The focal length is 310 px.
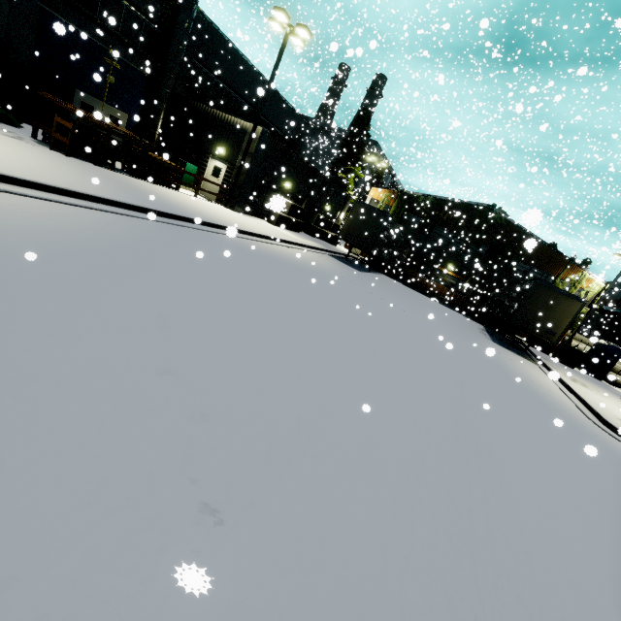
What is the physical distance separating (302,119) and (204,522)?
37.4 meters

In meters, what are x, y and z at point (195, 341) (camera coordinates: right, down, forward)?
(-1.62, 0.43, 4.39)

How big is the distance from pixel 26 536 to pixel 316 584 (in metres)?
1.84

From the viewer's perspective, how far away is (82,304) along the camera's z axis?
159 inches

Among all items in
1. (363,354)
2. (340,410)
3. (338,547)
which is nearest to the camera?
(338,547)

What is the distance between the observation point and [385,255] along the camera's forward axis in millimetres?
25859

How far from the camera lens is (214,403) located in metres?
3.43

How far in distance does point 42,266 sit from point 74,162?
30.4 ft

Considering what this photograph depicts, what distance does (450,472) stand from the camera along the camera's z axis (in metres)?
4.22

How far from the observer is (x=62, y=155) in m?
11.2

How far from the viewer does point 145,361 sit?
354 centimetres

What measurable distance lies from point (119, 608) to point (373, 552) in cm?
187

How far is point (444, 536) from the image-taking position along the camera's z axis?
10.3 ft

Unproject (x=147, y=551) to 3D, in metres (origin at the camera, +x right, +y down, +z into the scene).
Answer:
(-1.03, 1.51, 1.95)

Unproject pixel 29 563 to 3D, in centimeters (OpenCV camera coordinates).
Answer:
(-152, 137, 168)

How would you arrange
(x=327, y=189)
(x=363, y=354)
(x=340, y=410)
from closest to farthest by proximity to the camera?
(x=340, y=410) → (x=363, y=354) → (x=327, y=189)

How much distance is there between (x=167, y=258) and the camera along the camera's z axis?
22.9 feet

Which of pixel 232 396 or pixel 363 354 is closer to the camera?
pixel 232 396

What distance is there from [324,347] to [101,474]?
174 inches

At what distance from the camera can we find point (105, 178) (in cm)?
1093

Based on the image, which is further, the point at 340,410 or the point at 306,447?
the point at 340,410

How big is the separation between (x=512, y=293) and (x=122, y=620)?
25067 mm

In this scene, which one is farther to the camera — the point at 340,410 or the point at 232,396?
the point at 340,410
